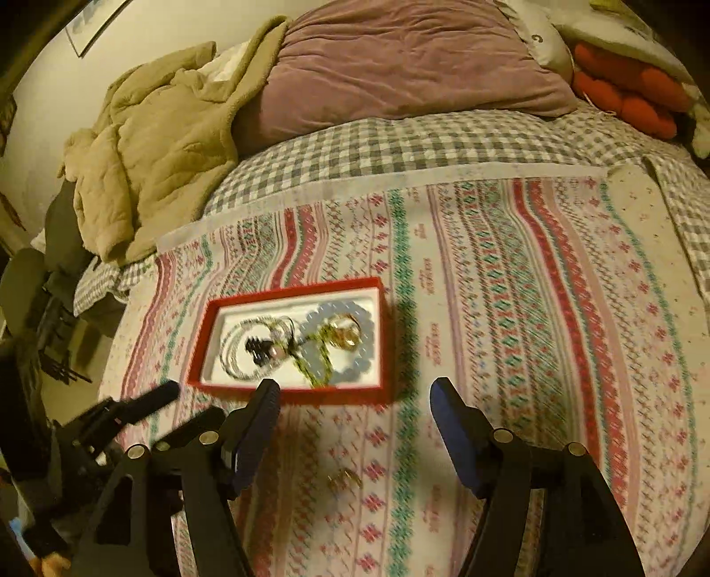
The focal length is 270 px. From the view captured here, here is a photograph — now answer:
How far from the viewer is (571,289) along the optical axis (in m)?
0.212

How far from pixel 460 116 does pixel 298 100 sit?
334 mm

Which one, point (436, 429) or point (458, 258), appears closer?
point (436, 429)

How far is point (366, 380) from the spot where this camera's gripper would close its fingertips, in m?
0.068

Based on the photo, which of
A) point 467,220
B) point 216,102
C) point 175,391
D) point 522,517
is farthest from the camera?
point 216,102

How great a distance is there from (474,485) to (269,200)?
0.407m

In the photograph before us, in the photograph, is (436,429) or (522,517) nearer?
(522,517)

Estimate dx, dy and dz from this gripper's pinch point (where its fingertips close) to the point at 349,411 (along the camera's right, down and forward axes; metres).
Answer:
(-0.007, 0.047, 0.093)

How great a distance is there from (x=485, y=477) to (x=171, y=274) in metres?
0.545

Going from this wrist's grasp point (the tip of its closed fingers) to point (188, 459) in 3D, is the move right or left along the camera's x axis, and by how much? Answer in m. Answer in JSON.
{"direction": "left", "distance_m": 0.053}

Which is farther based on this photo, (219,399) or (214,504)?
(219,399)

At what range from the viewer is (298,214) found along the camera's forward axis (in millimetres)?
358

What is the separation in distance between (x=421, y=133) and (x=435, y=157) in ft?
0.236

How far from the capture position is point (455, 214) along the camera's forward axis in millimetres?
311

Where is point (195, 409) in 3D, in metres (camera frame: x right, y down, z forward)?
(-0.177, 0.107, 0.252)

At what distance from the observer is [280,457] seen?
8.37 inches

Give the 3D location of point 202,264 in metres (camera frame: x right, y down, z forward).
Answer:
(-0.263, -0.082, 0.411)

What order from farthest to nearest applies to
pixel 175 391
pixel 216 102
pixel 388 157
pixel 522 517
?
1. pixel 216 102
2. pixel 388 157
3. pixel 175 391
4. pixel 522 517

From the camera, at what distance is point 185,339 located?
31.2 cm

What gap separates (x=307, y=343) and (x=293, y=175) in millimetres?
290

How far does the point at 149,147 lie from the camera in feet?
1.596

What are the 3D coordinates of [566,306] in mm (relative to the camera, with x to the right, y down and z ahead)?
(200, -6, 206)

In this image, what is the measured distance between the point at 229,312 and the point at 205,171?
454 mm

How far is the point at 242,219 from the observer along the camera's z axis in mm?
371

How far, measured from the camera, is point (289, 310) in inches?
9.65

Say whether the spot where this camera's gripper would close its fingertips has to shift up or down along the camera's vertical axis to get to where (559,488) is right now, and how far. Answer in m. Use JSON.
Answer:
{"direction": "down", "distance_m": 0.017}

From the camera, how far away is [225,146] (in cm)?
46.6
